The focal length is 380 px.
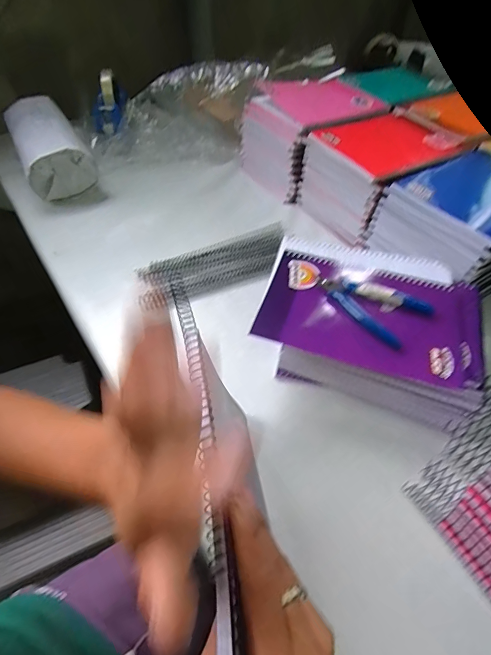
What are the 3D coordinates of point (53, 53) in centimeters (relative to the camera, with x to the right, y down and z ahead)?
(-39.2, -56.0, 78.1)

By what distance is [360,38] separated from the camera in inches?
46.25

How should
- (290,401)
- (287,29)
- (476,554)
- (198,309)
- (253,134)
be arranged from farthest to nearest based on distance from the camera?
(287,29)
(253,134)
(198,309)
(290,401)
(476,554)

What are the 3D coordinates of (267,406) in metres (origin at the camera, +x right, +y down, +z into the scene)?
(0.023, 0.084, 0.407)

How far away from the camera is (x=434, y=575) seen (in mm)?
305

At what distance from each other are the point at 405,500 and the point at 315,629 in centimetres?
18.0

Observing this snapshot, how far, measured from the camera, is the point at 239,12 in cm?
98.9

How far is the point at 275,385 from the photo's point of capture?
424 millimetres

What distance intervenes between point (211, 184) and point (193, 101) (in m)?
0.167

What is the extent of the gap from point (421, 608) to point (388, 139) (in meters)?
0.583

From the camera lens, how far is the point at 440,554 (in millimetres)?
312

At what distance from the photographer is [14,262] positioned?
1110mm

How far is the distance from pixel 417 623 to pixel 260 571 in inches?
7.48

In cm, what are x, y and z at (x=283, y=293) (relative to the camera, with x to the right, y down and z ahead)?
(4.1, -3.7, 41.5)

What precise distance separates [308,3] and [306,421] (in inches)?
47.63

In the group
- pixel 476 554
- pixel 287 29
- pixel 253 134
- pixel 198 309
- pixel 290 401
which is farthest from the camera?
pixel 287 29

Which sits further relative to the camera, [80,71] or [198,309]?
[80,71]

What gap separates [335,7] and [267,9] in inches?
9.17

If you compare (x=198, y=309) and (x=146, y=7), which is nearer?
(x=198, y=309)

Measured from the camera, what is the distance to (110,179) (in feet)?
2.397

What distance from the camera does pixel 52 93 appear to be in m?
0.876

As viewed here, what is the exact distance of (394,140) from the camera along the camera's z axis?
580 millimetres

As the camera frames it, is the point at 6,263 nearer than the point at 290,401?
No
